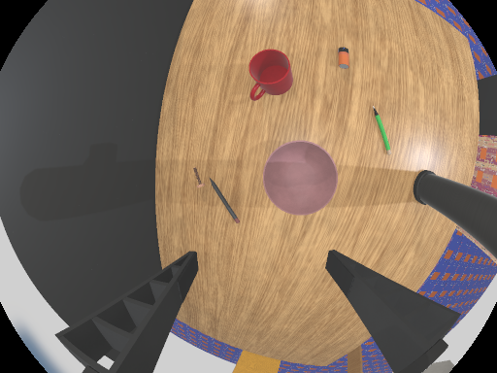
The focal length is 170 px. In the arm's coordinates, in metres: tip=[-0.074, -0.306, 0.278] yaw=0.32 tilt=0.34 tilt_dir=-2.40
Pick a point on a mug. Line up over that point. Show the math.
Mug: at (270, 72)
Spot straight below the gripper: (294, 176)
Offset right in the image ≈ -0.061 m
Offset up in the image ≈ 0.255 m
Image right, in the arm's axes = (cos(yaw), sin(yaw)) = (cos(0.32), sin(0.32)) = (0.949, 0.315)
Image up, in the arm's axes = (-sin(yaw), cos(yaw)) = (-0.315, 0.949)
Move = offset right × image right + offset up × image up = -0.061 × (0.949, 0.315) + 0.255 × (-0.315, 0.949) = (-0.138, 0.223) m
Target = tip + move = (-0.074, -0.306) + (-0.138, 0.223) = (-0.212, -0.083) m
Length of the move = √((-0.138)² + 0.223²) = 0.262 m
Already lined up (within 0.02 m)? 0.262 ≥ 0.02, so no
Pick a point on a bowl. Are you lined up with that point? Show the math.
Bowl: at (300, 178)
Spot straight below the gripper: (294, 176)
Offset right in the image ≈ 0.015 m
Offset up in the image ≈ -0.002 m
Image right, in the arm's axes = (cos(yaw), sin(yaw)) = (cos(0.32), sin(0.32)) = (0.949, 0.315)
Image up, in the arm's axes = (-sin(yaw), cos(yaw)) = (-0.315, 0.949)
Move = offset right × image right + offset up × image up = 0.015 × (0.949, 0.315) + (-0.002) × (-0.315, 0.949) = (0.015, 0.003) m
Target = tip + move = (-0.074, -0.306) + (0.015, 0.003) = (-0.059, -0.303) m
Length of the move = √(0.015² + 0.003²) = 0.015 m
Lined up (within 0.02 m)? 0.015 < 0.02, so yes
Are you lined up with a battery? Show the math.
Battery: at (344, 57)
Spot straight below the gripper: (294, 176)
Offset right in the image ≈ 0.117 m
Offset up in the image ≈ 0.292 m
Image right, in the arm's axes = (cos(yaw), sin(yaw)) = (cos(0.32), sin(0.32)) = (0.949, 0.315)
Image up, in the arm's axes = (-sin(yaw), cos(yaw)) = (-0.315, 0.949)
Move = offset right × image right + offset up × image up = 0.117 × (0.949, 0.315) + 0.292 × (-0.315, 0.949) = (0.019, 0.314) m
Target = tip + move = (-0.074, -0.306) + (0.019, 0.314) = (-0.055, 0.008) m
Length of the move = √(0.019² + 0.314²) = 0.315 m
Lined up (within 0.02 m)? 0.315 ≥ 0.02, so no
